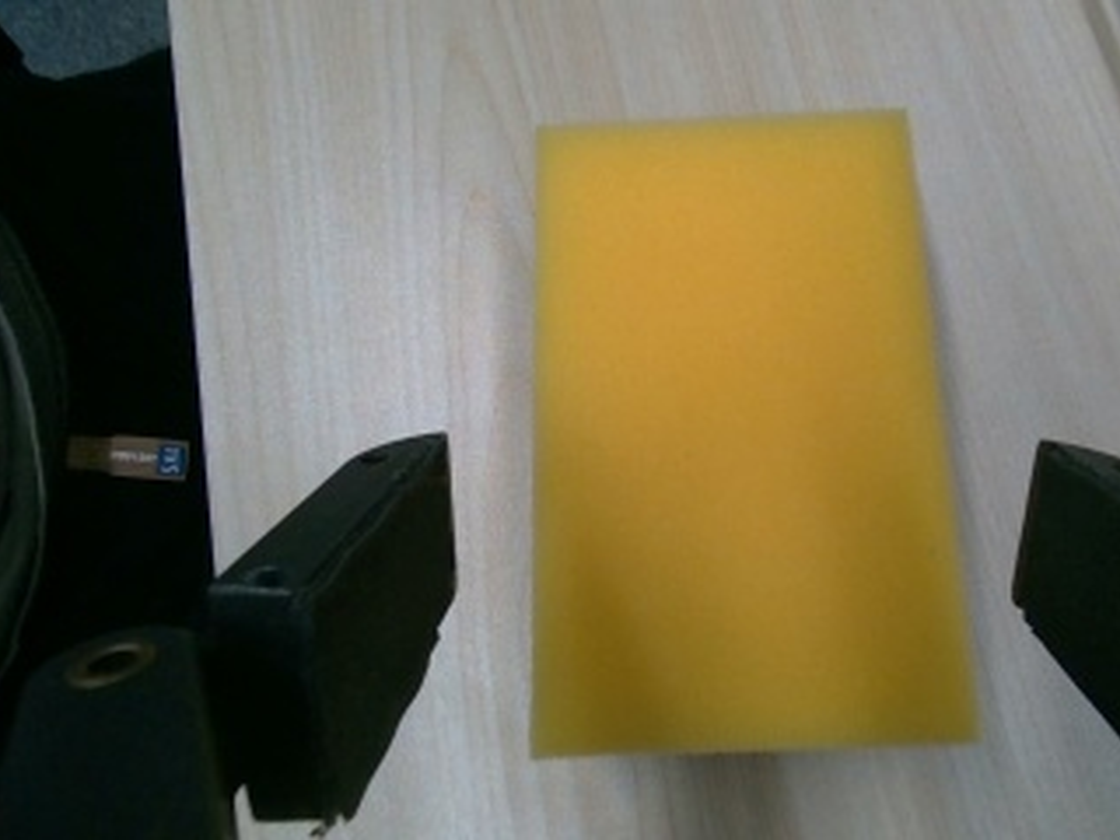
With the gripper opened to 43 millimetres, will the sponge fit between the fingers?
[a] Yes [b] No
[b] No
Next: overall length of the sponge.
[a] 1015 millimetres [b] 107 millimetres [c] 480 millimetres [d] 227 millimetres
[b] 107 millimetres
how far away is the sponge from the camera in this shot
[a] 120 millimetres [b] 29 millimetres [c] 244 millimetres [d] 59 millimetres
[a] 120 millimetres
